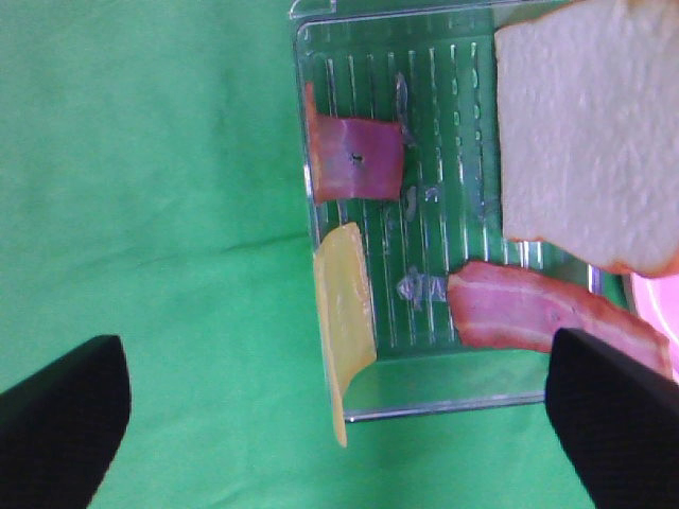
To touch the bread @ 588,73, the robot must shift its gripper 97 mm to the right, 57 mm up and 107 mm forward.
From the fingertips, the distance to the bacon @ 503,306 comes to 199 mm.
